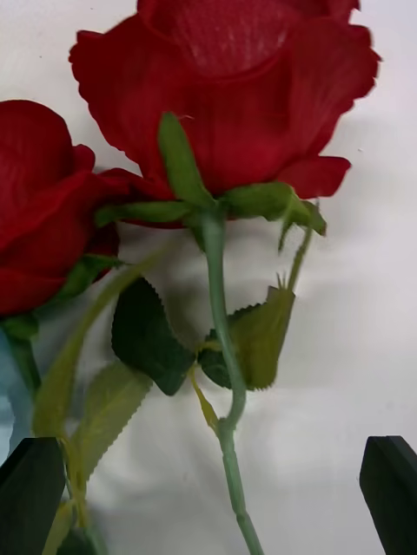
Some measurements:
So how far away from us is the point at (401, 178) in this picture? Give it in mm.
148
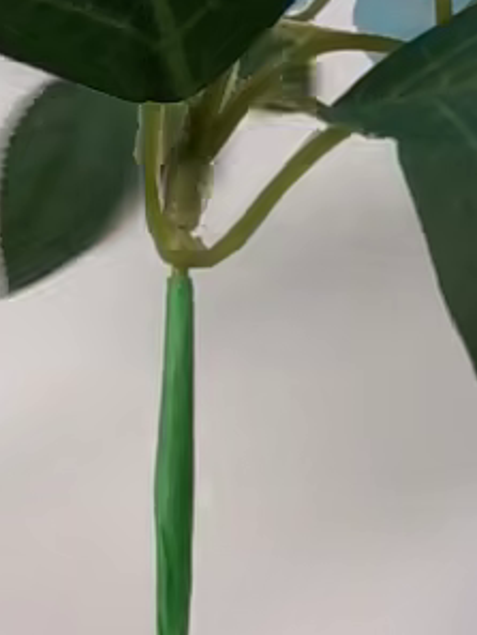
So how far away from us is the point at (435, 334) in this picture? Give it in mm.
271
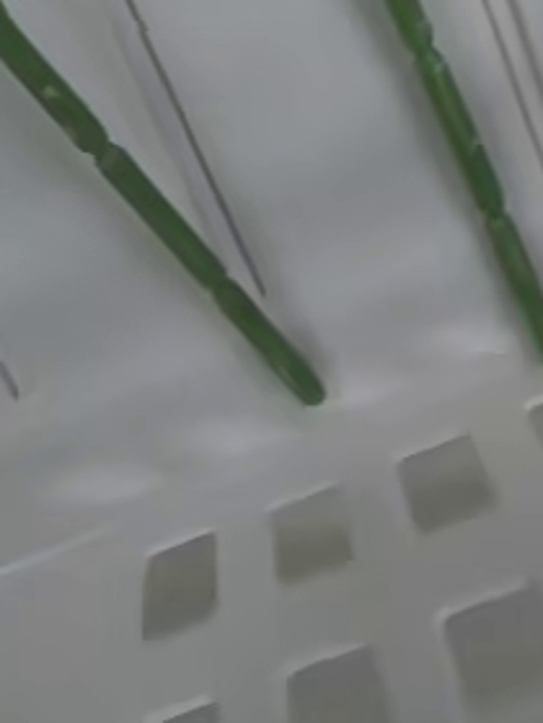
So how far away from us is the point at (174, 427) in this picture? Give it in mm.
202
